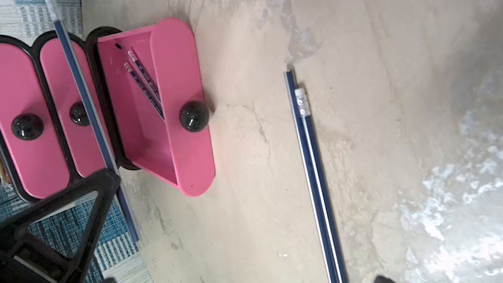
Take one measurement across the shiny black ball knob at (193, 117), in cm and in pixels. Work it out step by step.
Physical span ≈ 2.9 cm
Edge pixels: (191, 131), (197, 101)
Span in pixels = √((197 − 191)² + (131 − 101)²) = 31 px
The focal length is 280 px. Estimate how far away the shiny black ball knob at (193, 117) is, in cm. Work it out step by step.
Distance = focal length × physical span / span in pixels = 280 × 2.9 / 31 = 26.2 cm
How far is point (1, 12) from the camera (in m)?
0.526
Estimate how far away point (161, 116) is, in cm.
38.3
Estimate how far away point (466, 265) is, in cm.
15.5
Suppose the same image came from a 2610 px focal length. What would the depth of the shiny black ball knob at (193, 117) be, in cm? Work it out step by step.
Distance = focal length × physical span / span in pixels = 2610 × 2.9 / 31 = 244.2 cm
